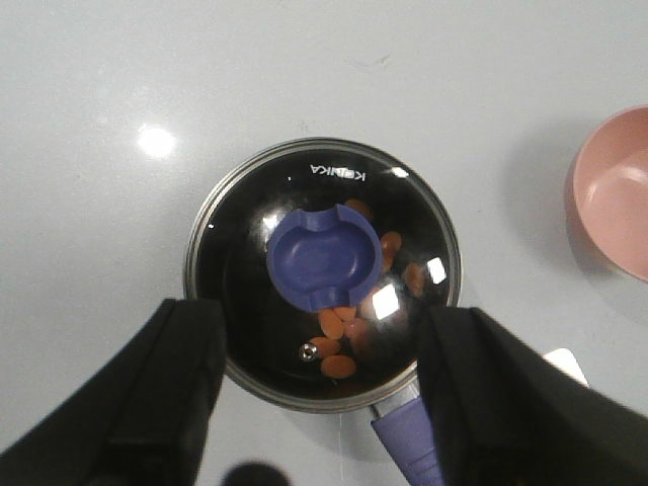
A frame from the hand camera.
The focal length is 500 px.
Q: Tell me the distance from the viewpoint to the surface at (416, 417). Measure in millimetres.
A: 301mm
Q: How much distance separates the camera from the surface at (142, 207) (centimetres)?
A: 41.2cm
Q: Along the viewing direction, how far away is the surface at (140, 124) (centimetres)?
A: 42.8cm
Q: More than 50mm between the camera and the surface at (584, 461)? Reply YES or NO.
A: YES
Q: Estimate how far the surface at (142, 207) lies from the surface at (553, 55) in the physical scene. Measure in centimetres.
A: 38.1cm
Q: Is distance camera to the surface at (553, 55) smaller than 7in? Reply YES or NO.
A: NO
